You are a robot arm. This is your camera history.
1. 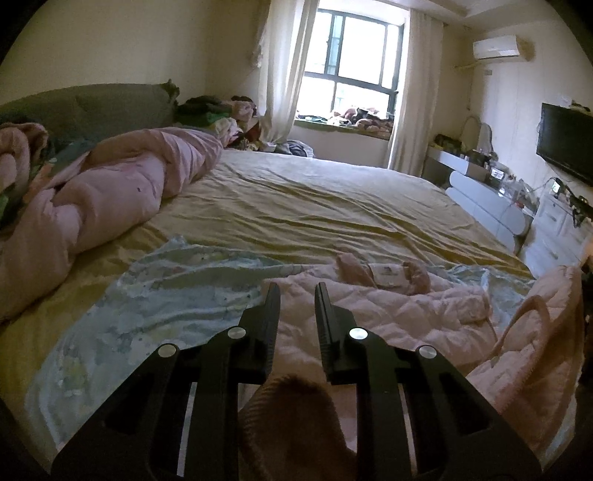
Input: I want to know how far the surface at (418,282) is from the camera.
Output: 18.2 inches
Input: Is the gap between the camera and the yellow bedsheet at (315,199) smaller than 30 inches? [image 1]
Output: No
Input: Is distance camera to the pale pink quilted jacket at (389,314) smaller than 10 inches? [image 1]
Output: No
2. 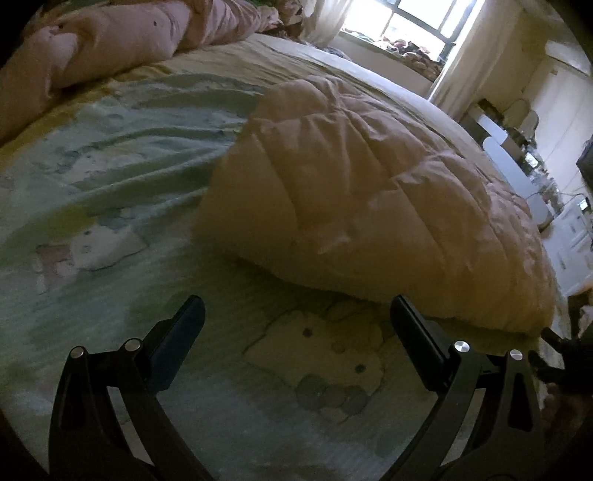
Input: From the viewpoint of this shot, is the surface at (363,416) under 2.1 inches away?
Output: No
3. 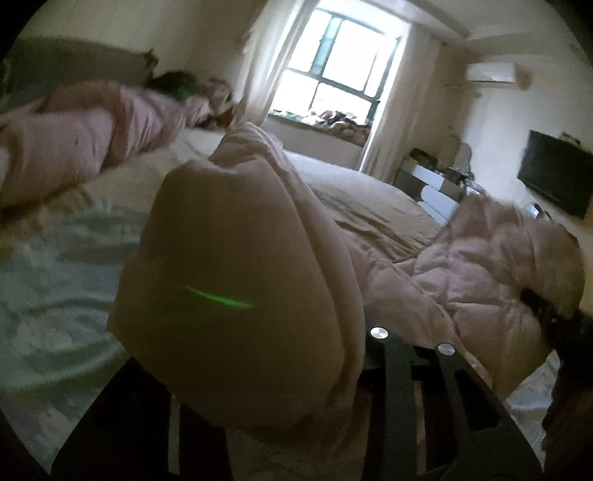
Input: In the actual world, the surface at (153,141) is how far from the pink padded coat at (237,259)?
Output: 37.8 inches
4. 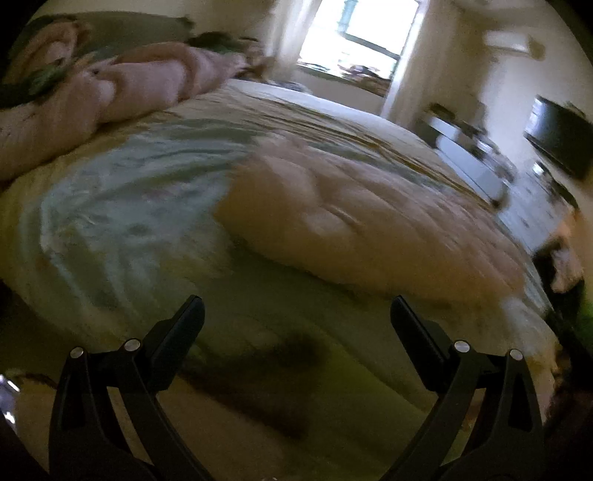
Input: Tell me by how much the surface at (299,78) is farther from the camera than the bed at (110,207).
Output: 80.7 inches
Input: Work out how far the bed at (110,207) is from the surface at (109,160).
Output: 8.1 inches
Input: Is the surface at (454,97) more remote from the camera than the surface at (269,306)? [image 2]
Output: Yes
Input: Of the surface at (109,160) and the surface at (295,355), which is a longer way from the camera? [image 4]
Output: The surface at (109,160)
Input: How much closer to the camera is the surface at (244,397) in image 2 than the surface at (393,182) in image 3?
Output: 100.9 inches
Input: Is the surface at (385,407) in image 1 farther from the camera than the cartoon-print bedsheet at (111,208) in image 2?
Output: No
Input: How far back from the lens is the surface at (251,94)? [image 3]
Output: 78.9 inches
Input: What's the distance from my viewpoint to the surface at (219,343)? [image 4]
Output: 7.1 inches
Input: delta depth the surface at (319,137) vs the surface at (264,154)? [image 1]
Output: 38.6 inches
